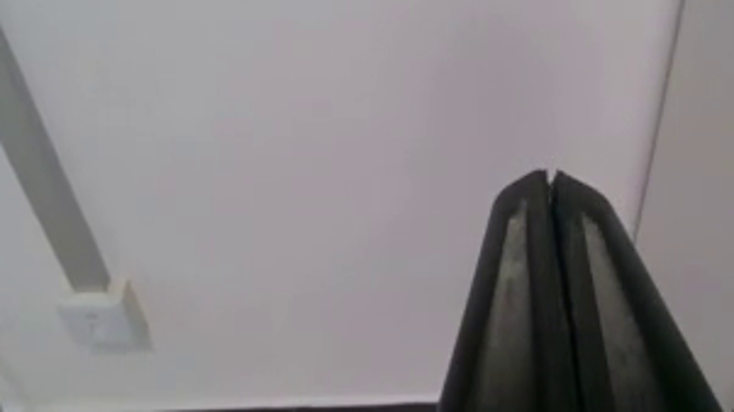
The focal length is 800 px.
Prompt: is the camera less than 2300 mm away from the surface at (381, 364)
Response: Yes.

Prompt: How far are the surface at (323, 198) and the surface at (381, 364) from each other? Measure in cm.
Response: 27.5

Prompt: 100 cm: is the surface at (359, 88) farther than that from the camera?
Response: No.

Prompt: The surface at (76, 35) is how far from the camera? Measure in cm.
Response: 69.4

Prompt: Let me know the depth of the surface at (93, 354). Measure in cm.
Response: 98.2

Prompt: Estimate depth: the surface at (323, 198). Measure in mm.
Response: 796

